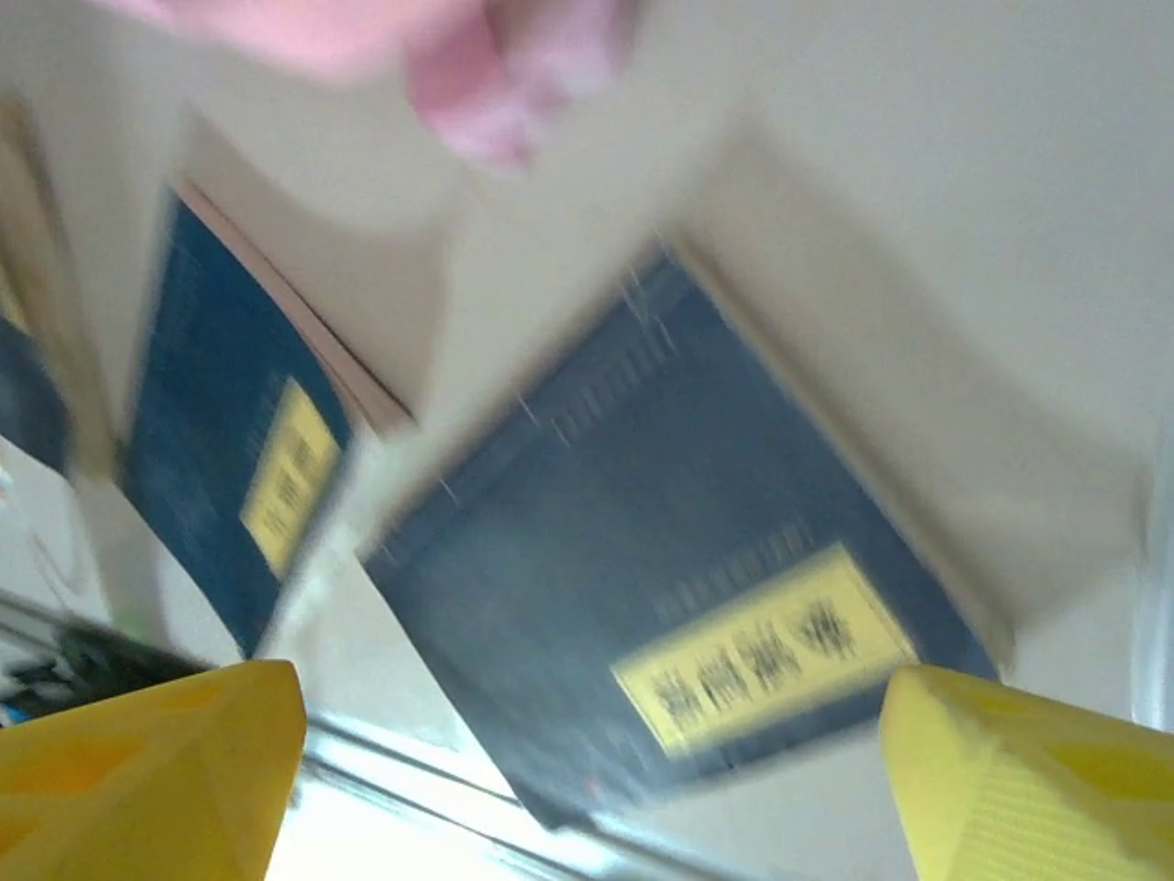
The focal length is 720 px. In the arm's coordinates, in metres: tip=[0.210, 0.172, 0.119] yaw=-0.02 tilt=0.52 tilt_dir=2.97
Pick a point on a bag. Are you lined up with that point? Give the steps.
Bag: pixel (496, 74)
Going straight down, the gripper lands at: (796, 442)
Error right in the image ≈ -0.080 m
Error up in the image ≈ 0.082 m
Image right, in the arm's axes = (cos(yaw), sin(yaw)) = (cos(-0.02), sin(-0.02)) = (1.000, -0.020)
Image up, in the arm's axes = (-sin(yaw), cos(yaw)) = (0.020, 1.000)
Move = error right × image right + error up × image up = -0.080 × (1.000, -0.020) + 0.082 × (0.020, 1.000) = (-0.078, 0.084) m
Goal = tip + move = (0.210, 0.172) + (-0.078, 0.084) = (0.132, 0.256) m
Distance to move = √((-0.078)² + 0.084²) = 0.115 m
Lined up (within 0.02 m)? 0.115 ≥ 0.02, so no
